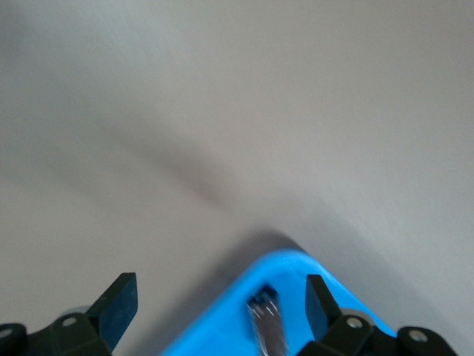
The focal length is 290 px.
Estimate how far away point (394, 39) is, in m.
0.235
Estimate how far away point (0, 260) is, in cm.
24.7
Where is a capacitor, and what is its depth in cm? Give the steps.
Location: (267, 334)
Endpoints: (254, 325), (281, 319)
Apparent size = √((281 - 254)² + (325 - 319)²) = 28 px
Real size ≈ 2.4 cm
Depth = focal length × real size / apparent size = 290 × 2.4 / 28 = 24.9 cm
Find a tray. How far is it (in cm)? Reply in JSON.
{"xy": [296, 271], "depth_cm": 26.2}
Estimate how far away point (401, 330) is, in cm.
10.0
